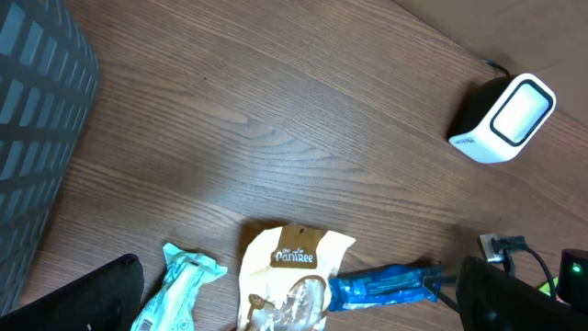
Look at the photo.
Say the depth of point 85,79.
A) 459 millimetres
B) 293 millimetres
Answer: B) 293 millimetres
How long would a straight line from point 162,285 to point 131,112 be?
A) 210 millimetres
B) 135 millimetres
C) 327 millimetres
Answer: A) 210 millimetres
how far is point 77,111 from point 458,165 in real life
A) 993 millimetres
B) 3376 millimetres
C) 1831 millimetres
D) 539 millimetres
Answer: D) 539 millimetres
